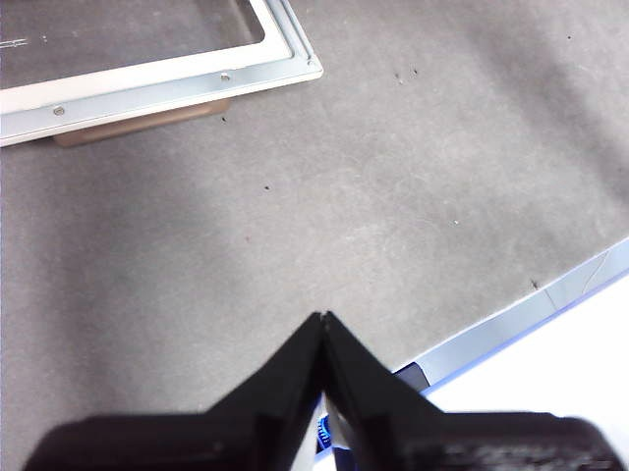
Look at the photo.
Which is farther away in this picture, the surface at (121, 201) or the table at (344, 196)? the table at (344, 196)
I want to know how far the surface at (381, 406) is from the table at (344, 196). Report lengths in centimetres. around 32.7 centimetres
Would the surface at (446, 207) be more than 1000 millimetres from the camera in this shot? no
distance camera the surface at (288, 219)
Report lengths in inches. around 14.8 inches
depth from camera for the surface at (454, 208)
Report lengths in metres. around 0.431 metres
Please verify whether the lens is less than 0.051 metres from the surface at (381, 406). no
